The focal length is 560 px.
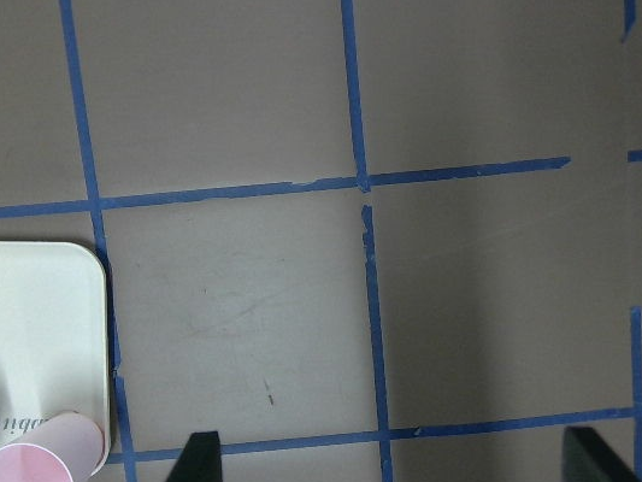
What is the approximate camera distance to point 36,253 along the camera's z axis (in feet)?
1.68

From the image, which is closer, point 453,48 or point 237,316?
point 453,48

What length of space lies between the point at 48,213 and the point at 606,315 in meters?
0.52

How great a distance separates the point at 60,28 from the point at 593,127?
1.550 ft

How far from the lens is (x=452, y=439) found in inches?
20.67

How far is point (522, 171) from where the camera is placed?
0.49 metres

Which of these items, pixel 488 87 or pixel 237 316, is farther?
pixel 237 316

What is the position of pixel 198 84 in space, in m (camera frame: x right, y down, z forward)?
(-0.107, -0.136, 0.492)

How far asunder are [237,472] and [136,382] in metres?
0.13

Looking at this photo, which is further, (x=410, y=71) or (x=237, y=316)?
(x=237, y=316)

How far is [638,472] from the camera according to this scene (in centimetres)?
52.3

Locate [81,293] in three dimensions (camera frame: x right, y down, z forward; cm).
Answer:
(-21.6, 4.7, 51.4)

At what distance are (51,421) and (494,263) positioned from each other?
421 mm

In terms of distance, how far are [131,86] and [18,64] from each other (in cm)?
9.9

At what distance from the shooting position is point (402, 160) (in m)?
0.49

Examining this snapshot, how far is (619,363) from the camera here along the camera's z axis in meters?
0.51

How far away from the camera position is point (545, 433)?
1.711 feet

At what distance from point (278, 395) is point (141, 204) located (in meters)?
0.22

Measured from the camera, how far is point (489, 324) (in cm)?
51.0

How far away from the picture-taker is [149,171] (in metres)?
0.50

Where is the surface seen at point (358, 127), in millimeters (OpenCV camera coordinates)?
(33, -101, 492)
